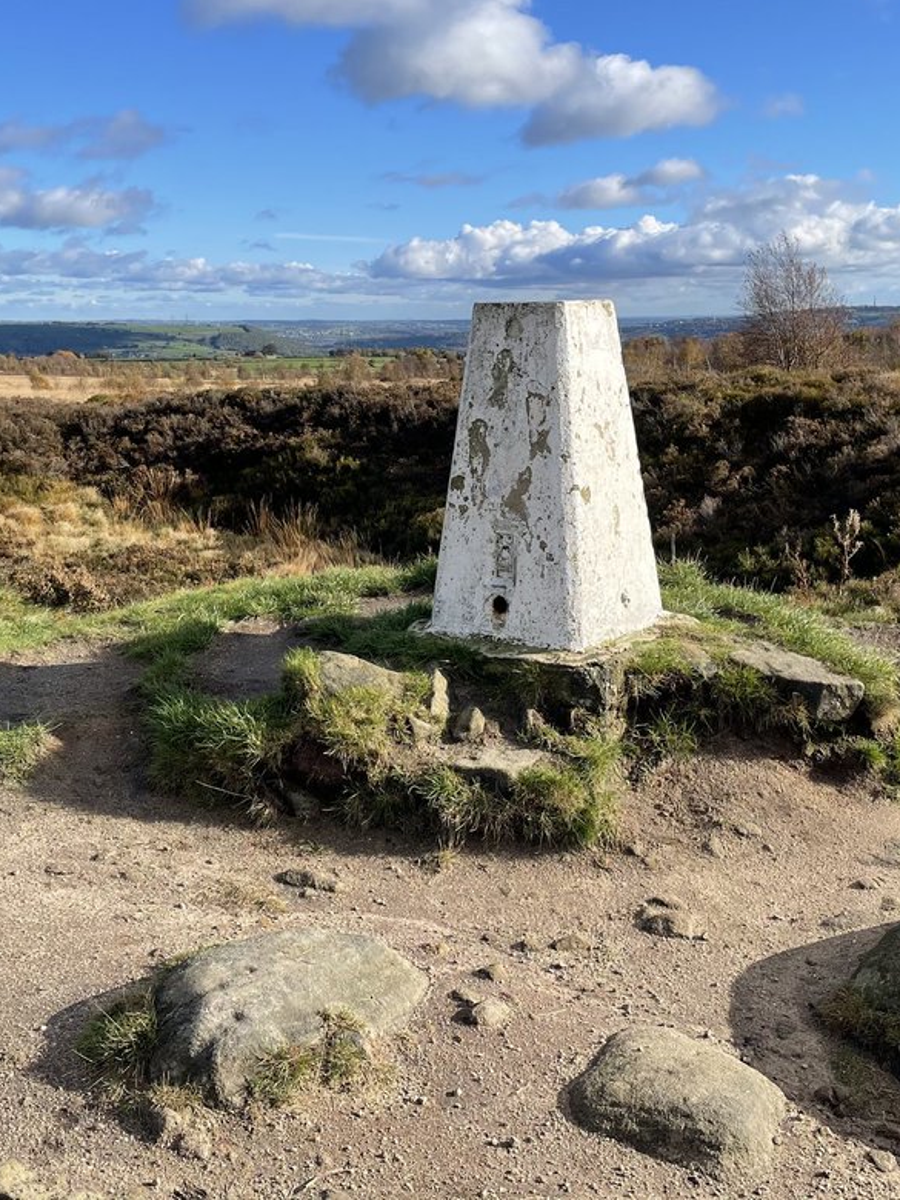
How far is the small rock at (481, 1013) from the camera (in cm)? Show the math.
Endpoints: (456, 1013), (513, 1013)
Real span: about 21.5 cm
Apparent span = 513 - 456 = 57 px
Focal length: about 1090 px
Depth = focal length * real span / apparent span = 1090 * 21.5 / 57 = 411.1 cm
